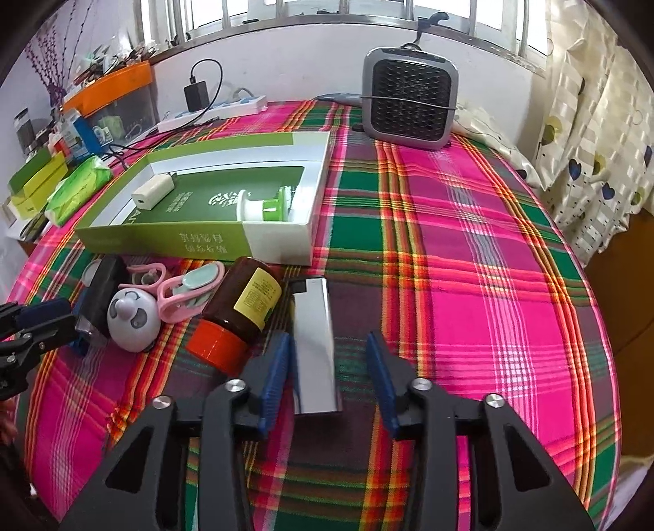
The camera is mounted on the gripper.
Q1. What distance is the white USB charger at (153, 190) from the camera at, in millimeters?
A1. 203

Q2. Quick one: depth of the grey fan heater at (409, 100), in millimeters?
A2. 230

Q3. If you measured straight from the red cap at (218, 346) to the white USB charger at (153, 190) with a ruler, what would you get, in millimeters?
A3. 202

